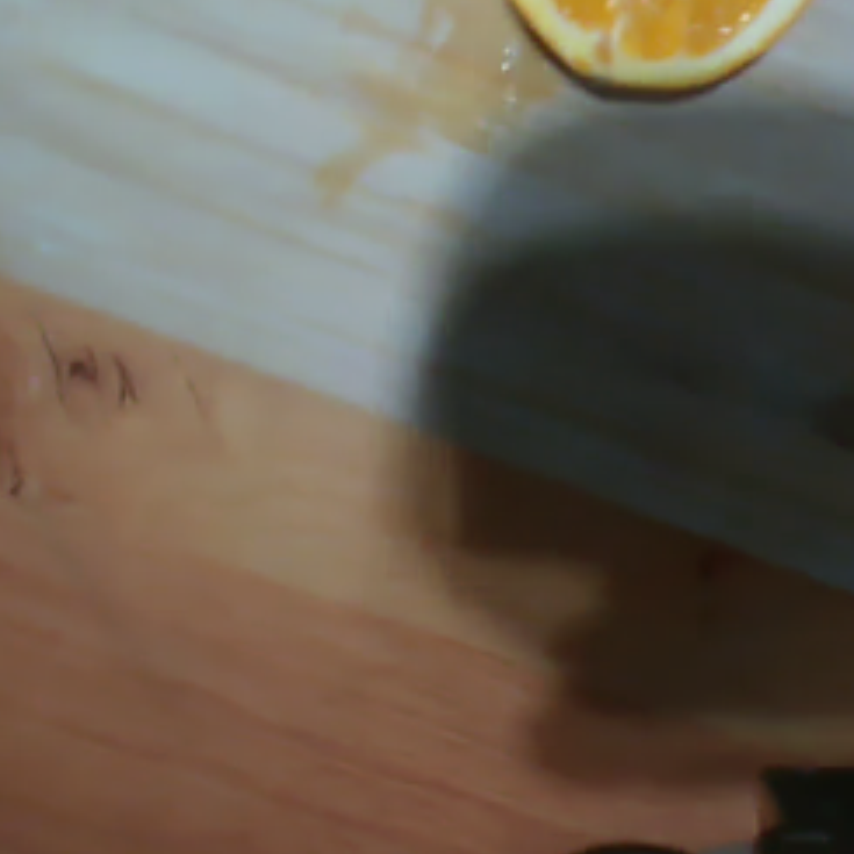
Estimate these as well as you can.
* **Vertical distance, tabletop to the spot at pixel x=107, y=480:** 0.0 centimetres
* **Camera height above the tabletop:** 40.2 centimetres
